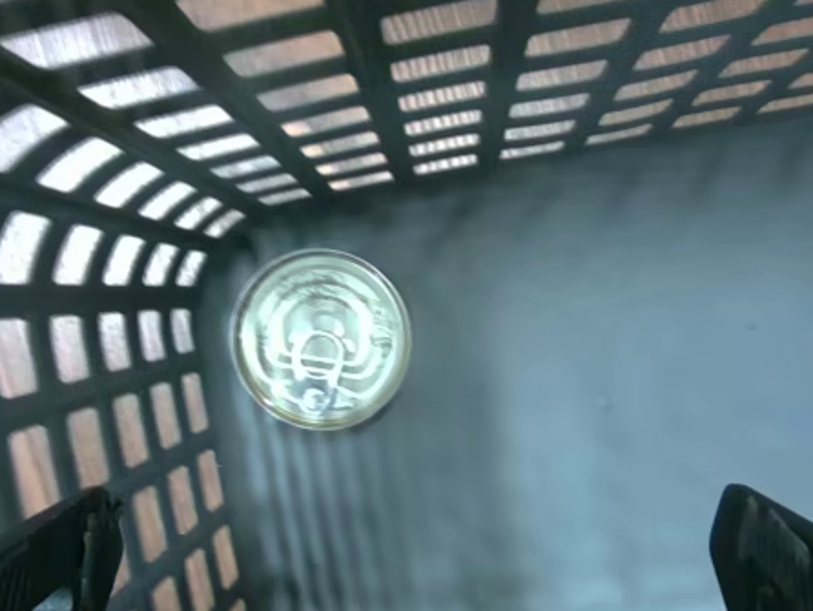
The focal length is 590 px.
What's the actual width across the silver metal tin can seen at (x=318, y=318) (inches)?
It's about 3.1 in across.
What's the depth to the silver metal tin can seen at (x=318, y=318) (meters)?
0.253 m, roughly.
